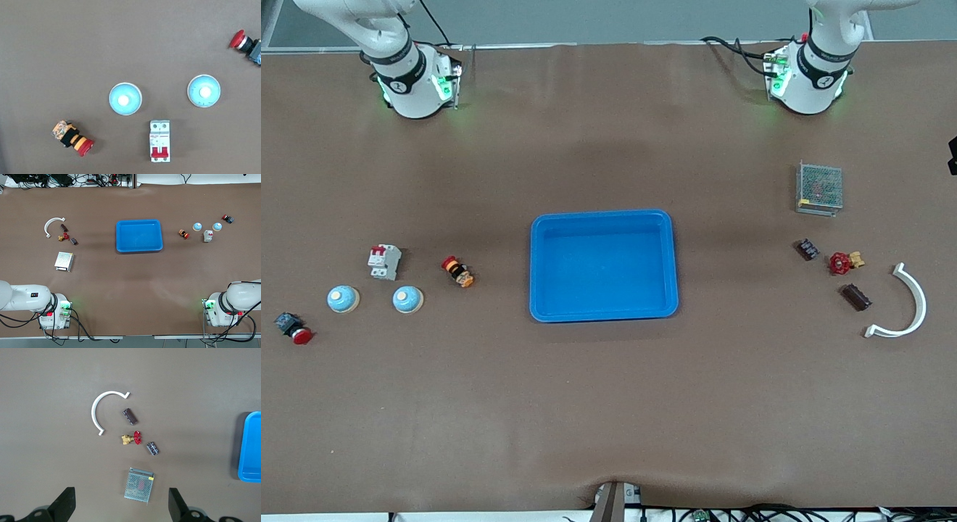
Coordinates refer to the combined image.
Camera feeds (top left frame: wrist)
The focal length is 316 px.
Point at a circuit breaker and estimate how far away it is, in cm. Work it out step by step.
Position in the image: (160, 141)
Opposite edges: (159, 120), (159, 162)
Span in pixels = 162 - 120 = 42 px
Physical span ≈ 7.7 cm
Distance from the camera = focal length × physical span / span in pixels = 316 × 7.7 / 42 = 57.9 cm
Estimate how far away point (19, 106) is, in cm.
62.5
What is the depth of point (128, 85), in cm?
59.4
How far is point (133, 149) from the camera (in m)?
0.642
